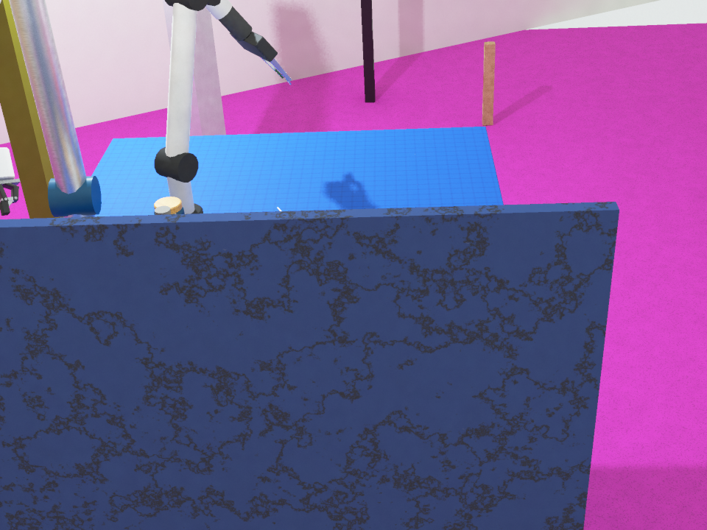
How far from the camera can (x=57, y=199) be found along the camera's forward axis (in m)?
1.955

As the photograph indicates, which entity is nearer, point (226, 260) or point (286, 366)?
point (226, 260)

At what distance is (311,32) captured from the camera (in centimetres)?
542.4

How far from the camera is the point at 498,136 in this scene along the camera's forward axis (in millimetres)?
4717

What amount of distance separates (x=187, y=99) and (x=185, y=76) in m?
0.050

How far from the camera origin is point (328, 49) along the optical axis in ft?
18.114

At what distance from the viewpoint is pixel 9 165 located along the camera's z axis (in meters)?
1.485

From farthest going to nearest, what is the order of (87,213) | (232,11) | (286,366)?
(232,11) → (87,213) → (286,366)

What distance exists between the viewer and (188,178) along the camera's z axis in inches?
81.30

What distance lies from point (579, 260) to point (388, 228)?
0.751 ft

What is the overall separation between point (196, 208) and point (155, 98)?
322.8cm

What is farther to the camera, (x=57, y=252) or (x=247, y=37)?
(x=247, y=37)

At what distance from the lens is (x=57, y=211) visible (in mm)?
1969

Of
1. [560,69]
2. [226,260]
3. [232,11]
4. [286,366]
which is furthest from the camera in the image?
[560,69]

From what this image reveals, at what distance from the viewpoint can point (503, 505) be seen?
52.48 inches

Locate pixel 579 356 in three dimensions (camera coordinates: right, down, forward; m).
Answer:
(0.283, 0.115, 1.194)

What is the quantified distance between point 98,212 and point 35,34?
40.0 centimetres

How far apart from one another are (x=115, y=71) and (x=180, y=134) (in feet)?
10.512

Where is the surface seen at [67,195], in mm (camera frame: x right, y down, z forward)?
(-585, -142, 1954)

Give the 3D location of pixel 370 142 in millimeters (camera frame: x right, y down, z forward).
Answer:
(45, -318, 2480)

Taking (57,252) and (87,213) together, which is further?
(87,213)

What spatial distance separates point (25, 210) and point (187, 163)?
2.488m

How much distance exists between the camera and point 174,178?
205.4cm
